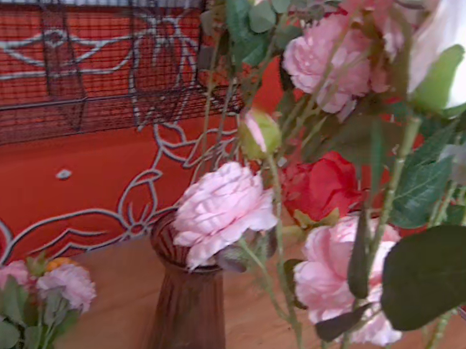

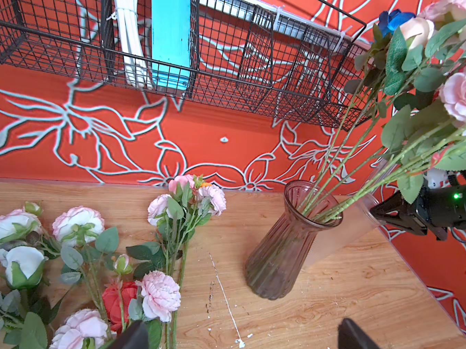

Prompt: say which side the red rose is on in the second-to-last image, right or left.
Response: right

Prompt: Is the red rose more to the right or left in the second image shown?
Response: left

